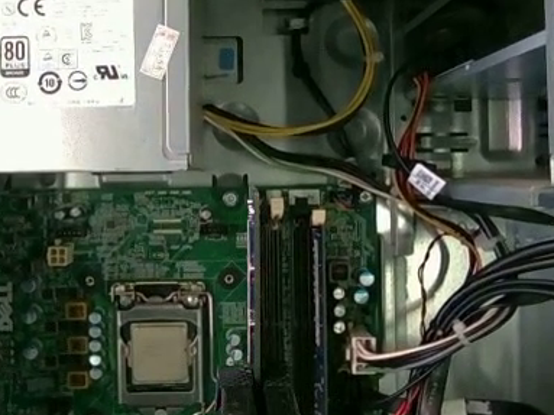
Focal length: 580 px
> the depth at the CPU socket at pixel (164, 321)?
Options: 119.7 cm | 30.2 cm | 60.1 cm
30.2 cm
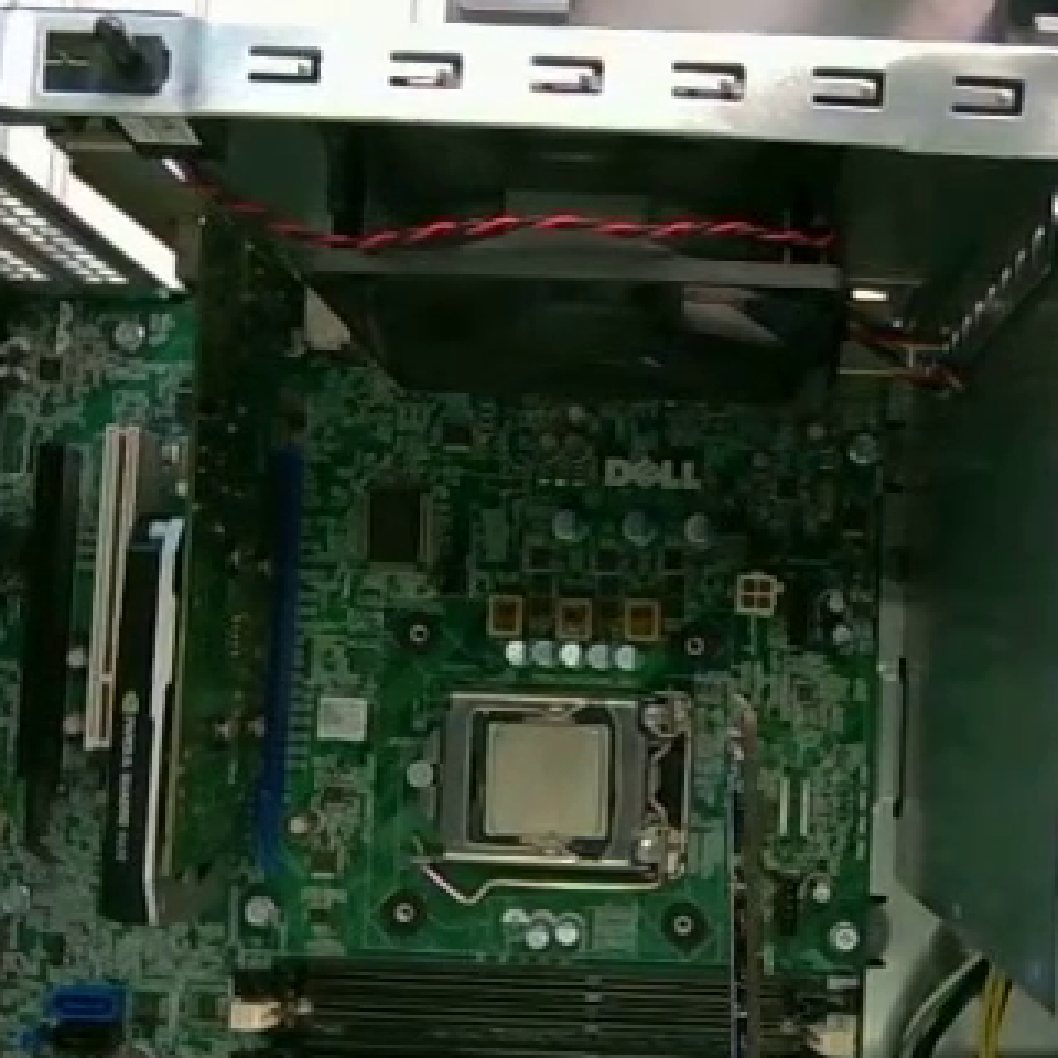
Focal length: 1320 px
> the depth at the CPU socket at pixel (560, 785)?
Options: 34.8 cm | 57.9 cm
34.8 cm
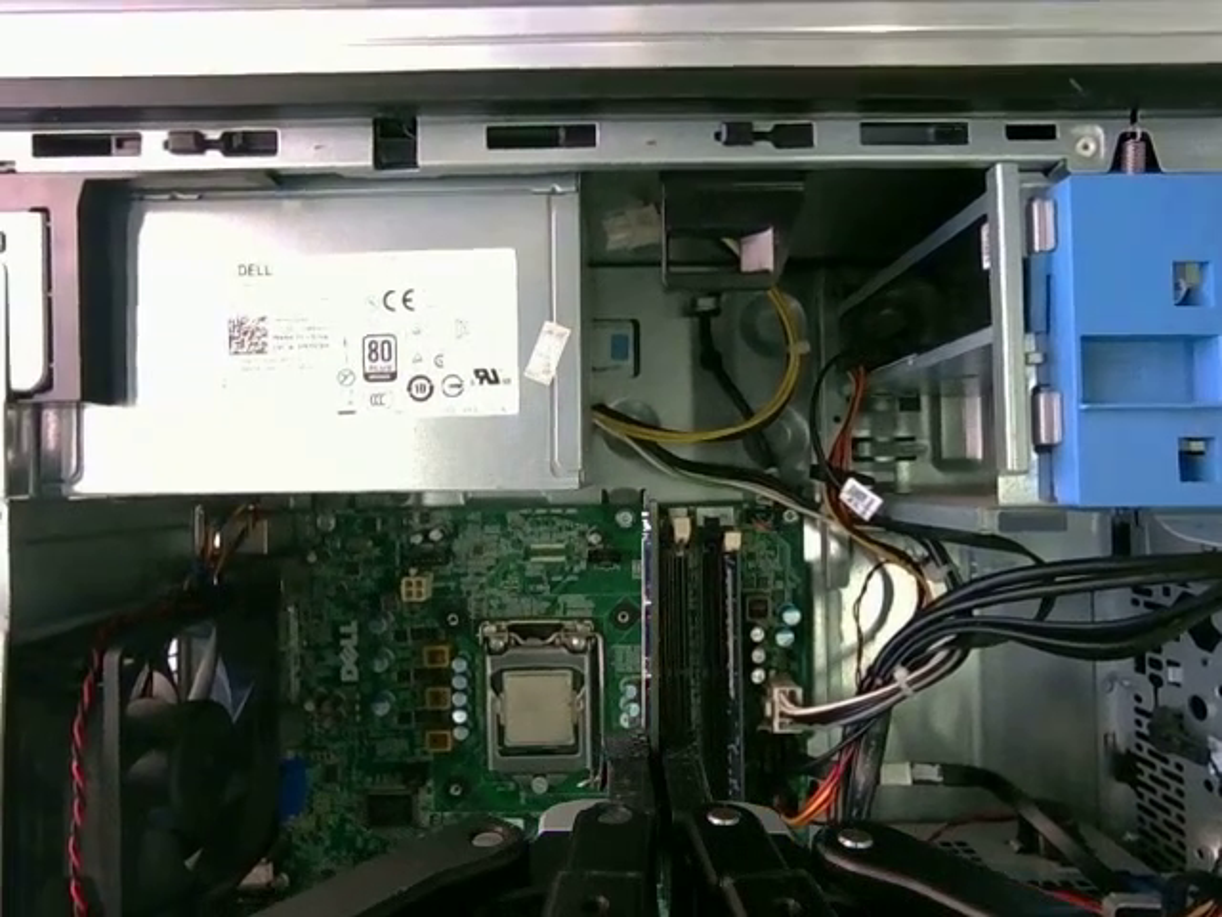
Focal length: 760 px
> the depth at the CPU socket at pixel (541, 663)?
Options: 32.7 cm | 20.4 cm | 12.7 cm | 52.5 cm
32.7 cm
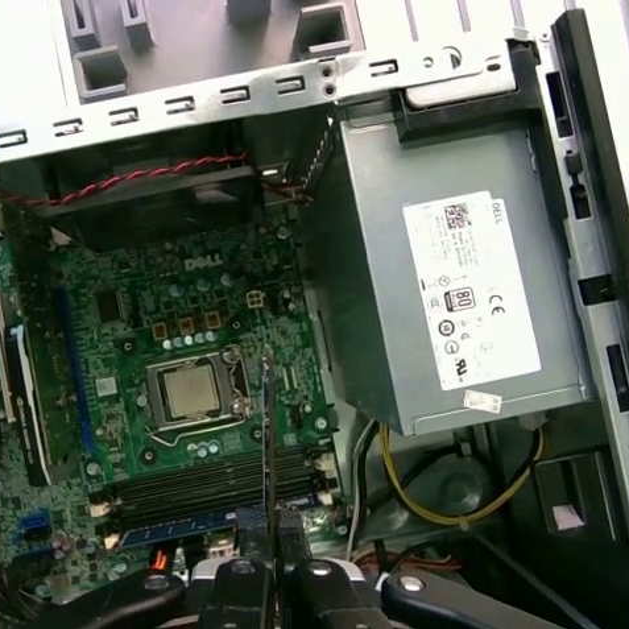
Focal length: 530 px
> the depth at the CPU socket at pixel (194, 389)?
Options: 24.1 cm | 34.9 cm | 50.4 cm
34.9 cm
